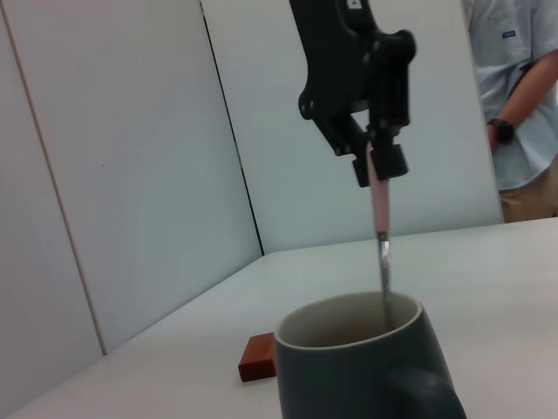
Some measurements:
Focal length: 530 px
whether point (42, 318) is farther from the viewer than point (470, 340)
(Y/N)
Y.
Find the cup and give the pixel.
(349, 376)
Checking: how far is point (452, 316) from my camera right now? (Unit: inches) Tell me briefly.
It's about 18.7 inches away.
